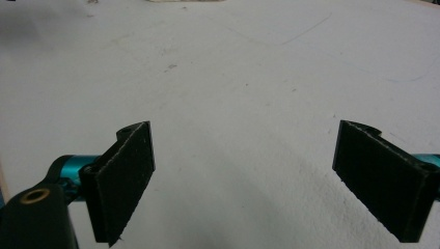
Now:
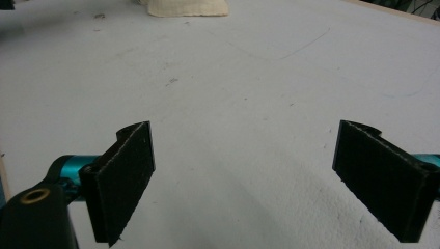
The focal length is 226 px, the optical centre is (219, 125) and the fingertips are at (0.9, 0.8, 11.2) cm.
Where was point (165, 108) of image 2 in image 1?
[164, 94]
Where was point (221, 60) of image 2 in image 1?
[221, 46]
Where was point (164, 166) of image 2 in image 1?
[164, 152]
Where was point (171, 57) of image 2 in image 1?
[169, 43]
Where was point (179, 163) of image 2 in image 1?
[179, 150]
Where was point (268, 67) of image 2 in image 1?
[269, 53]
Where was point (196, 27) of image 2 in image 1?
[194, 12]
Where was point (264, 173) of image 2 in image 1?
[267, 159]
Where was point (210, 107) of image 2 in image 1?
[211, 93]
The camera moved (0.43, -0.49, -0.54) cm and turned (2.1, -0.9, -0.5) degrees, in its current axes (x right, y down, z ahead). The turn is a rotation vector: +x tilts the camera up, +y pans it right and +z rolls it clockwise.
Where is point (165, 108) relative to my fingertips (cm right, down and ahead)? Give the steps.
In image 1: (164, 94)
Lens distortion: small
Without the rotation = (164, 94) rotated by (-2.1, 0.9, 0.5) degrees = (168, 102)
Shift in y = 102 − 108 = -6 px, too small to triangulate
Depth ≈ 21.7 cm
Right of the camera = (x − centre x) × depth / focal length = (165 − 219) × 21.7 / 226 = -5.2 cm
Down from the camera = (y − centre y) × depth / focal length = (108 − 125) × 21.7 / 226 = -1.6 cm
Offset = (right, down, depth) − fingertips = (-5.2, -1.6, 21.7) − (0.9, 0.8, 11.2) = (-6.1, -2.4, 10.5) cm
Between the fingers? no
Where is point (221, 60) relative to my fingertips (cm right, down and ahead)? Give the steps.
In image 1: (221, 46)
Lens distortion: small
Without the rotation = (221, 46) rotated by (-2.1, 0.9, 0.5) degrees = (225, 55)
Shift in y = 55 − 60 = -5 px, too small to triangulate
Depth ≈ 27.1 cm
Right of the camera = (x − centre x) × depth / focal length = (221 − 219) × 27.1 / 226 = 0.2 cm
Down from the camera = (y − centre y) × depth / focal length = (60 − 125) × 27.1 / 226 = -7.8 cm
Offset = (right, down, depth) − fingertips = (0.2, -7.8, 27.1) − (0.9, 0.8, 11.2) = (-0.7, -8.6, 15.9) cm
Between the fingers? no
